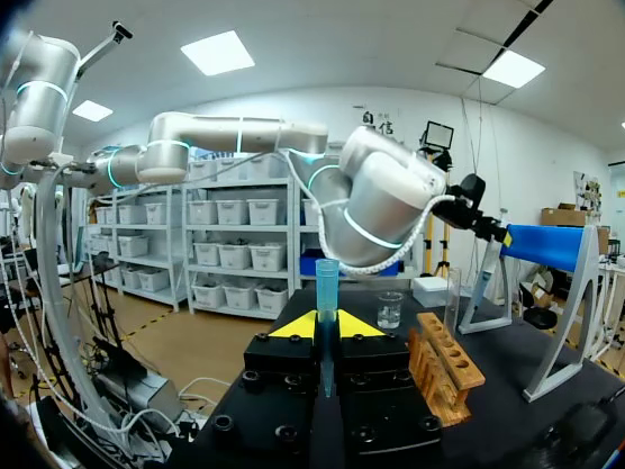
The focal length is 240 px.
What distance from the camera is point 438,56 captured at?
5.203 feet

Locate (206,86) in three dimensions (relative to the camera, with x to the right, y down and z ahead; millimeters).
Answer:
(-1346, -1799, 2293)

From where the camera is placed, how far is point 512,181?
2203 millimetres

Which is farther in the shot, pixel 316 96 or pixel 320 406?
pixel 316 96

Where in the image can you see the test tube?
(326, 292)

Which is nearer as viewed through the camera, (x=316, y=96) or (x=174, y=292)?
(x=174, y=292)

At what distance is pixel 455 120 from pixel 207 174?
2.910 m

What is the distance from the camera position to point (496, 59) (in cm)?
126.6

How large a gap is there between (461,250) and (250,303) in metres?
2.389

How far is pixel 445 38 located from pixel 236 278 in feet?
10.660

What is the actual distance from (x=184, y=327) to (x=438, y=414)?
233.0 centimetres

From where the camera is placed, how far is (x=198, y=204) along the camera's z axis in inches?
85.97

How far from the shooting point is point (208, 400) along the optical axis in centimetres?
103.5

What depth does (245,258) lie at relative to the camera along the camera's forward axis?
219.5 cm

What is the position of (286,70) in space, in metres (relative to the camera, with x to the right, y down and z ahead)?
(-0.320, -1.784, 2.136)

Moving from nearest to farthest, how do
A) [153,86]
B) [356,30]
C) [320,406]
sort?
[320,406] < [356,30] < [153,86]

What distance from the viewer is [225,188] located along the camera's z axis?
2470mm

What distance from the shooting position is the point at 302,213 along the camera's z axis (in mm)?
2162
